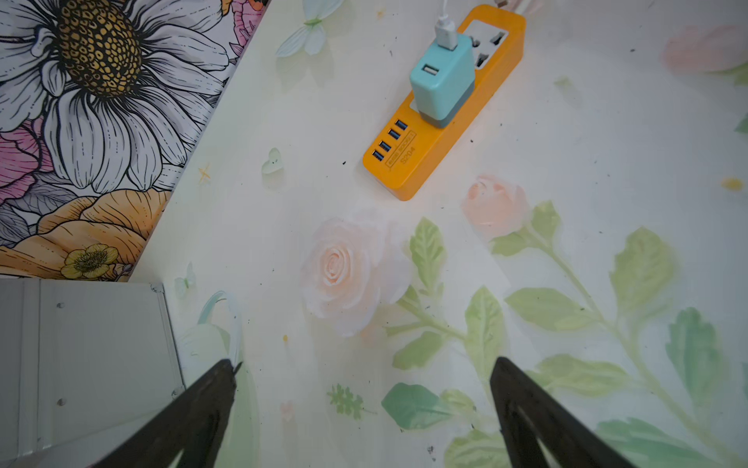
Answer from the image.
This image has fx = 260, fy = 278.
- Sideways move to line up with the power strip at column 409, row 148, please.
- Looks like 3.6cm right.
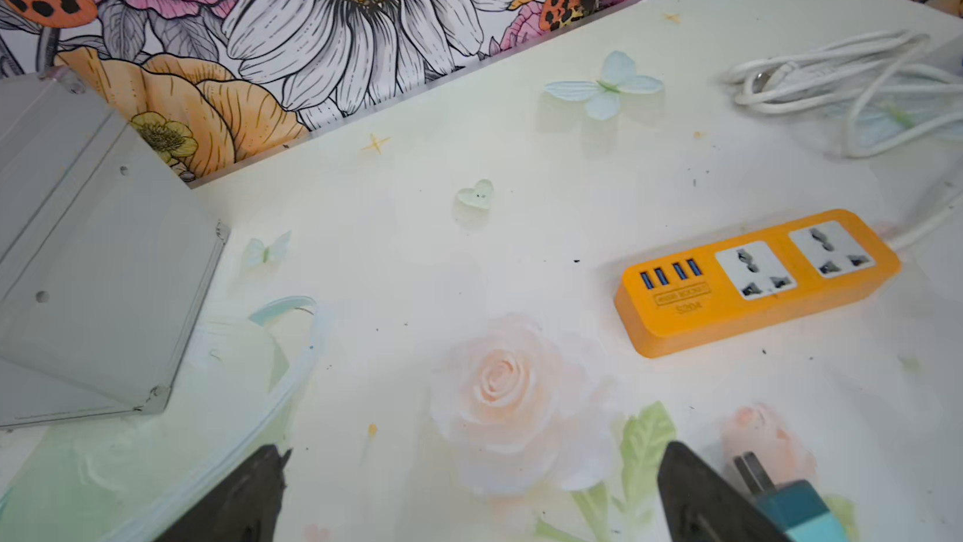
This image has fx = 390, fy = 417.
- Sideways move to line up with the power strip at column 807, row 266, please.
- Looks like 20.6cm right.
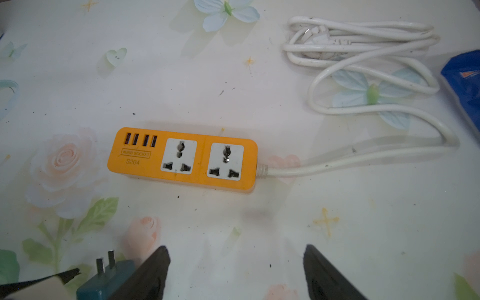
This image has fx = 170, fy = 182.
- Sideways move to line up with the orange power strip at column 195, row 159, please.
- Looks like 4.2cm left.
